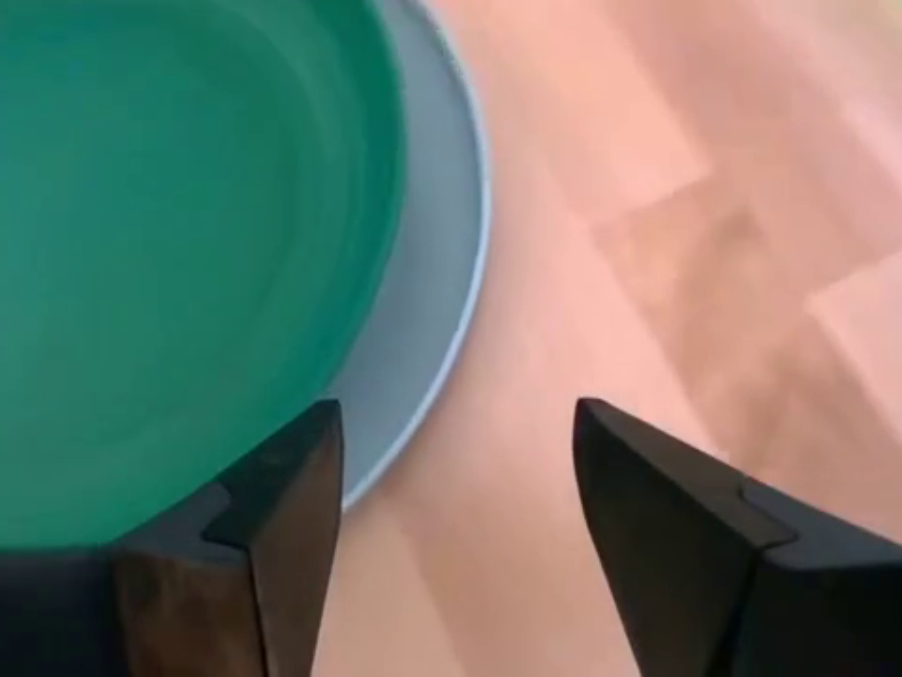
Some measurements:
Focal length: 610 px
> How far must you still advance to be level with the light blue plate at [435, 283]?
About 8.3 cm
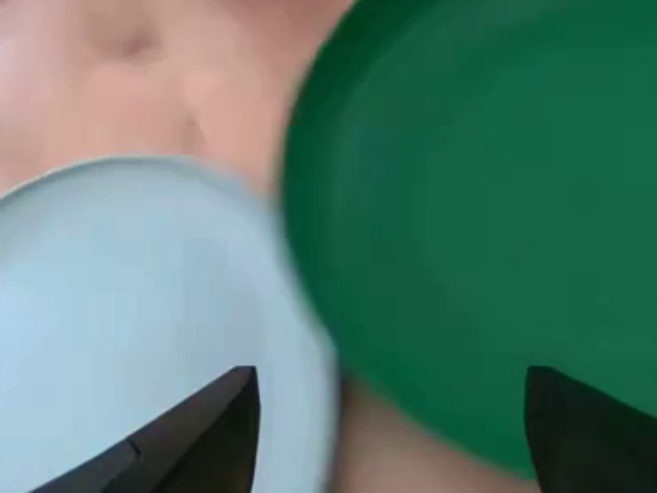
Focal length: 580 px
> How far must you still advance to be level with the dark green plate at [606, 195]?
About 11.7 cm
